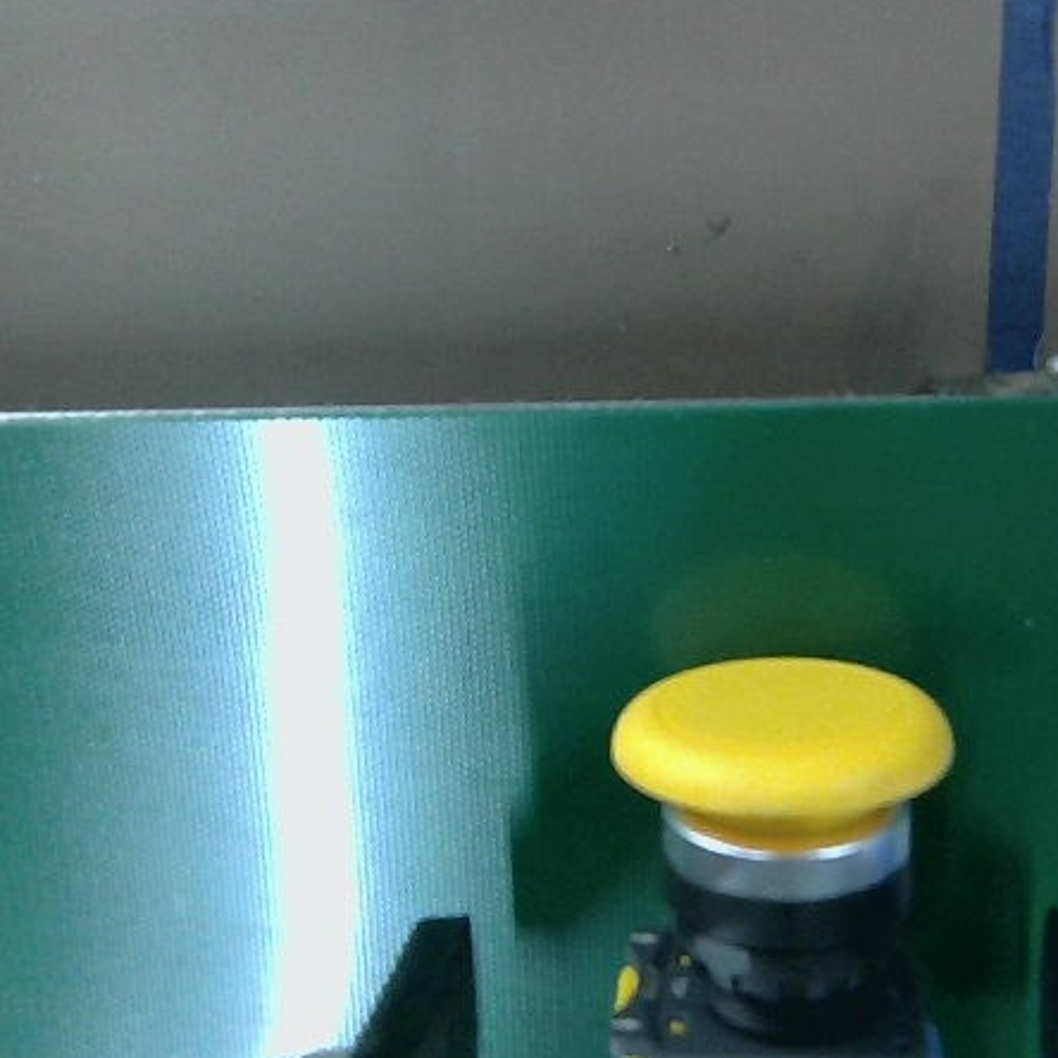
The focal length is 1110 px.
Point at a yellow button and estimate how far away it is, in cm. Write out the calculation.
Position in the image: (775, 747)
Edges: (613, 749), (951, 749)
Size in pixels = 951 - 613 = 338 px
Real size ≈ 4.1 cm
Distance = focal length · real size / size in pixels = 1110 · 4.1 / 338 = 13.5 cm
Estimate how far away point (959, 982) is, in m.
0.155
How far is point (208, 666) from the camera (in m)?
0.159
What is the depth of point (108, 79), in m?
0.216
